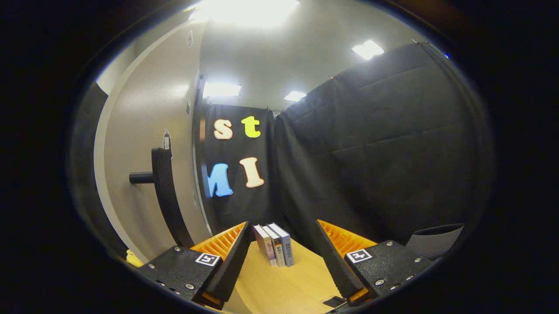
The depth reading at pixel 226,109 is 140 cm.
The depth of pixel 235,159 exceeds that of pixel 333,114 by 46 cm.
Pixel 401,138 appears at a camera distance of 47 cm.
